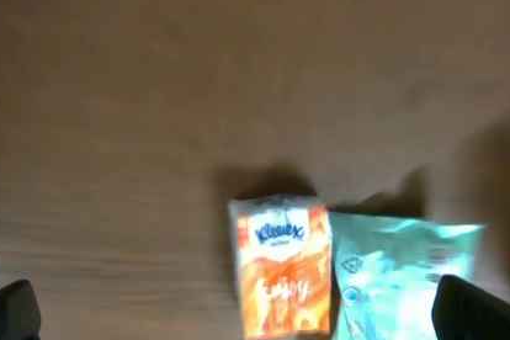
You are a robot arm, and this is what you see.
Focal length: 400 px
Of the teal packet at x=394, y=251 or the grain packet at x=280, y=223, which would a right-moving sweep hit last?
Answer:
the teal packet
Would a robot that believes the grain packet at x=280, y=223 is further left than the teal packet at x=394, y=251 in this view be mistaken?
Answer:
no
